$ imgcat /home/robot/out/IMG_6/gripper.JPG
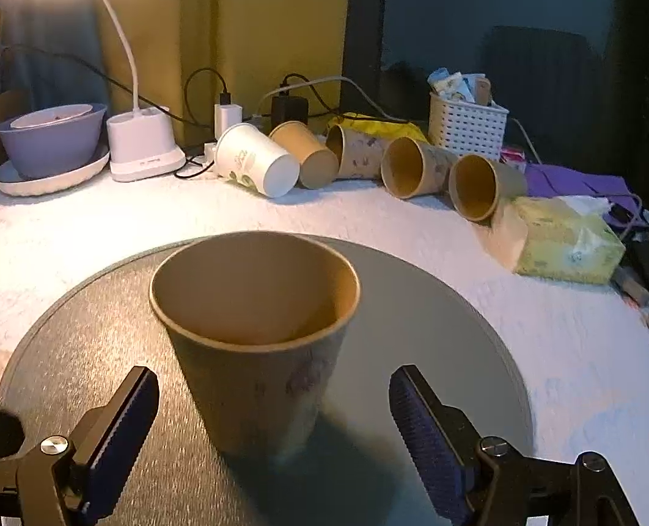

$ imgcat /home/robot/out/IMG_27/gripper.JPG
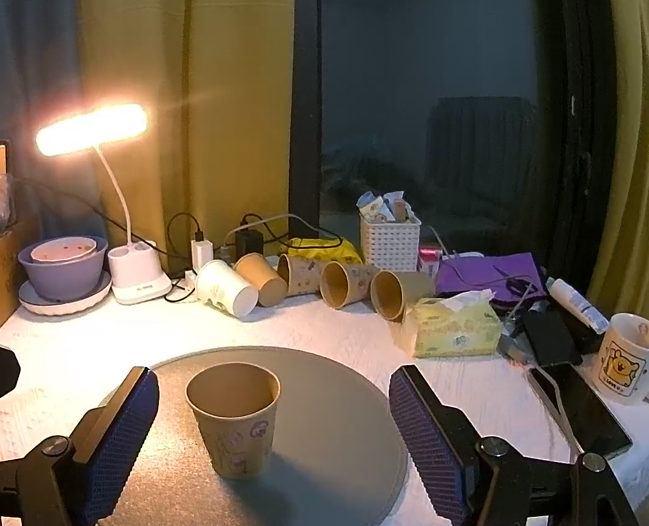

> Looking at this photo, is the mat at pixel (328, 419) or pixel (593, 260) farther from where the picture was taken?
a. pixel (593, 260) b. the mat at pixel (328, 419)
a
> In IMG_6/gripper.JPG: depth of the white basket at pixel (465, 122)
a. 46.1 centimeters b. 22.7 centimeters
a
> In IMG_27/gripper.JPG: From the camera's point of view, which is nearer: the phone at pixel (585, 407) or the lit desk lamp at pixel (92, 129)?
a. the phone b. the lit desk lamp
a
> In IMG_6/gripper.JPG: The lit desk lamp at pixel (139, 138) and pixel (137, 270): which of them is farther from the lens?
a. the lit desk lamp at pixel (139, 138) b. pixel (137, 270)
a
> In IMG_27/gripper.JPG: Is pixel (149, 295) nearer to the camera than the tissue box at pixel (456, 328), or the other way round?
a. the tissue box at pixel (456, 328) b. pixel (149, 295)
a
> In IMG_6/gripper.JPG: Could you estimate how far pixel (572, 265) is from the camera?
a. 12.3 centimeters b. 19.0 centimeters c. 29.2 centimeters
c
